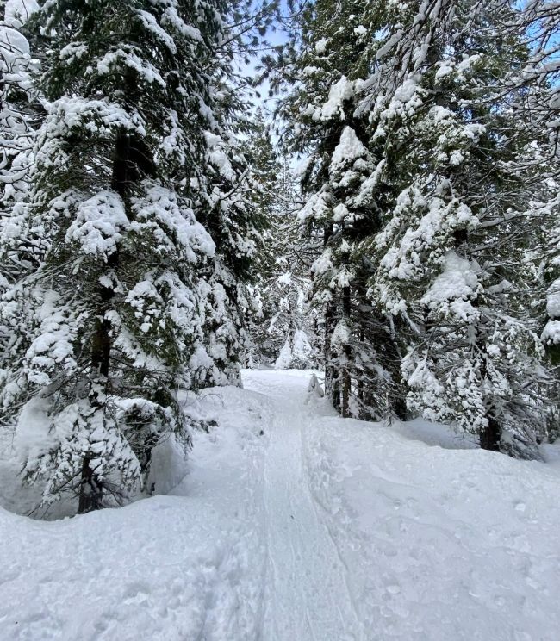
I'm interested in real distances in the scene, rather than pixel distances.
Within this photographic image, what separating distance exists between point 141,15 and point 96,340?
13.9 feet

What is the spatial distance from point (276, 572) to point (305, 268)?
1432 cm

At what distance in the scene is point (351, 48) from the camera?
417 inches

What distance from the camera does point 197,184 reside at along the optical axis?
6695 millimetres

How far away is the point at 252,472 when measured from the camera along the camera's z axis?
7.40 m

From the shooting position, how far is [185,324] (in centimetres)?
481

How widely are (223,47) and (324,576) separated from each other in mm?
9735

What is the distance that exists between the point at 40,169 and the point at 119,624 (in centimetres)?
491

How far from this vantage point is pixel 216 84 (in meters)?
10.5

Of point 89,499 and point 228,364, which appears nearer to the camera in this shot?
point 89,499

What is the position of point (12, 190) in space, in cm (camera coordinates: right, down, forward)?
(-410, -199, 544)

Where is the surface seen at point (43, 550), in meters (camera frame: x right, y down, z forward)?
(-2.43, 2.37, 3.65)

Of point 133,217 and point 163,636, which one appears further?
point 133,217

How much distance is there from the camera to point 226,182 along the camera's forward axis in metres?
10.0

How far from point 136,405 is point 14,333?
211cm

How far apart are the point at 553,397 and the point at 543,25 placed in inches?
290

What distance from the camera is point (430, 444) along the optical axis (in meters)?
9.50

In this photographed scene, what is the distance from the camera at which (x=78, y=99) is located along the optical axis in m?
4.36

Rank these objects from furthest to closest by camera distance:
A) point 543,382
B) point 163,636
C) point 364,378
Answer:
point 364,378
point 543,382
point 163,636

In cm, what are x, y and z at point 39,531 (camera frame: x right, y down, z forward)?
(-266, 233, 392)

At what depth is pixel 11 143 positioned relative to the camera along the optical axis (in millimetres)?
5961

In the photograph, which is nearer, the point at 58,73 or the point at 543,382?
the point at 58,73

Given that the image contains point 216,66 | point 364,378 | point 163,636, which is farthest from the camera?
point 364,378
